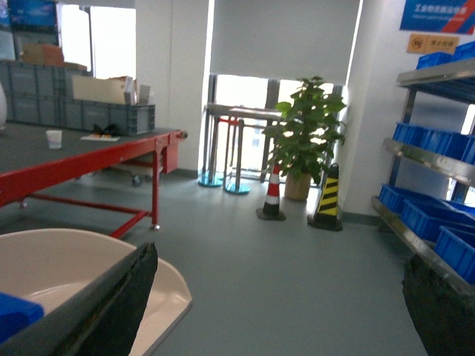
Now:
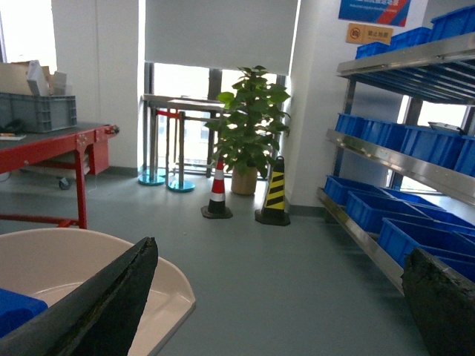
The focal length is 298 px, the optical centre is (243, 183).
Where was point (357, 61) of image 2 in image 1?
[418, 72]
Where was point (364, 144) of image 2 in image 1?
[424, 154]
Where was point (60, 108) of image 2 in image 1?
[144, 115]
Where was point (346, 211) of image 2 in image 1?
[402, 219]
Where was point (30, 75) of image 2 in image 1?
[126, 88]
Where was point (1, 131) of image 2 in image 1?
[102, 133]
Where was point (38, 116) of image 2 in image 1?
[128, 121]
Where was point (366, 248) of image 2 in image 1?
[422, 255]
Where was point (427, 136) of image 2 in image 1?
out of view
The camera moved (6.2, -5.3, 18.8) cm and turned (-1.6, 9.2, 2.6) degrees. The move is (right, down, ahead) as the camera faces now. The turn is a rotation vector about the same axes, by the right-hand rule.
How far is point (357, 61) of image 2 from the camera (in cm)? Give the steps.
In image 1: (418, 72)
Lens distortion: small
Corrected for the turn = (418, 72) rotated by (1.6, -9.2, -2.6) degrees = (355, 65)
Parallax in y = 65 - 61 = 4 px, too small to triangulate
Estimated depth ~ 234.1 cm
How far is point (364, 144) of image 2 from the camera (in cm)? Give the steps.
In image 1: (424, 154)
Lens distortion: small
Corrected for the turn = (424, 154) rotated by (1.6, -9.2, -2.6) degrees = (363, 142)
Parallax in y = 142 - 144 = -2 px, too small to triangulate
Estimated depth ~ 209.4 cm
